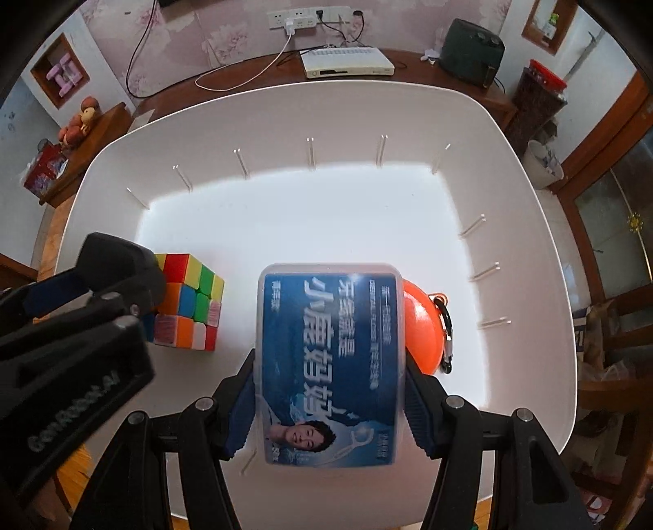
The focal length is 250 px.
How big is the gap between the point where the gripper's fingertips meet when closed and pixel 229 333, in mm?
84

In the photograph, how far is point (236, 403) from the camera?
0.074 metres

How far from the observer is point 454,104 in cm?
13.1

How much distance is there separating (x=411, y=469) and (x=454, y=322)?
0.108 m

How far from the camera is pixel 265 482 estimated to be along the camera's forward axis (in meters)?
0.107

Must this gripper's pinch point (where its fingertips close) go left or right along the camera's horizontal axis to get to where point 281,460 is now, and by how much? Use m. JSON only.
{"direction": "left", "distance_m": 0.019}

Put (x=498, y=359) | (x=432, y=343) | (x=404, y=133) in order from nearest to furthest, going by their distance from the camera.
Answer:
(x=432, y=343) < (x=498, y=359) < (x=404, y=133)

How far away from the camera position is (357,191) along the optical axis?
0.643ft

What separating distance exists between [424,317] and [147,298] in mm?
133

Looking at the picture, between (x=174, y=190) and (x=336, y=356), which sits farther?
(x=174, y=190)

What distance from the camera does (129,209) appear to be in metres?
0.172

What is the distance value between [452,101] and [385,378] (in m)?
0.187

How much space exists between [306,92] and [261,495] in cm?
23.9

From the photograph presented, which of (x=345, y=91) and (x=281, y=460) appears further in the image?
(x=345, y=91)

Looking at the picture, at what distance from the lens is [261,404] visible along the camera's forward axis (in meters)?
0.084

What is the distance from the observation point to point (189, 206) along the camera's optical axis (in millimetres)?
195

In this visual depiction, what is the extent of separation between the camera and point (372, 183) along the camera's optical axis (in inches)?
7.79

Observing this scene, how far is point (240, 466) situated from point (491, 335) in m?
0.195

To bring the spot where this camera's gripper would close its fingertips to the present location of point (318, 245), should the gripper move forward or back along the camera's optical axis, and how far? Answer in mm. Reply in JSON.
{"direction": "forward", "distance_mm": 56}

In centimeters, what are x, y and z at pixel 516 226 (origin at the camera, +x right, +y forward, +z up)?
(11.6, 12.2, 3.9)

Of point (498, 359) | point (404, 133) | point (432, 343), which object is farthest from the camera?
point (404, 133)

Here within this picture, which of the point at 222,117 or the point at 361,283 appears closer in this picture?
the point at 361,283

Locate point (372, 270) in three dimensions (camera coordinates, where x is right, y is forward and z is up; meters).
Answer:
(0.017, 0.099, 0.007)

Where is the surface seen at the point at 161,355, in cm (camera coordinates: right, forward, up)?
(-13.6, 16.3, -5.4)

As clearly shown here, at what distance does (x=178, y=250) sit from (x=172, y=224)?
1.20 inches

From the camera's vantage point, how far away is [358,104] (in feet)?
0.461

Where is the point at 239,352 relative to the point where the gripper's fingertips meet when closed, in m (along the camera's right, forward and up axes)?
(-0.065, 0.037, -0.009)
